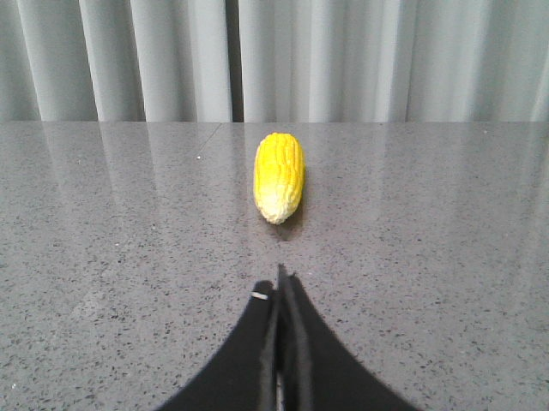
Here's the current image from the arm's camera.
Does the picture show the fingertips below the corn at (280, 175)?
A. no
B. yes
B

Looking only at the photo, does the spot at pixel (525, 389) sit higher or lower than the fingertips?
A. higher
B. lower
B

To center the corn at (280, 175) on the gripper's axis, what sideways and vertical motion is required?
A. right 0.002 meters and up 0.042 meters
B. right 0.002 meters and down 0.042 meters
B

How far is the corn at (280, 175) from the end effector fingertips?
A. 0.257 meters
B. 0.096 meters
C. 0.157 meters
A

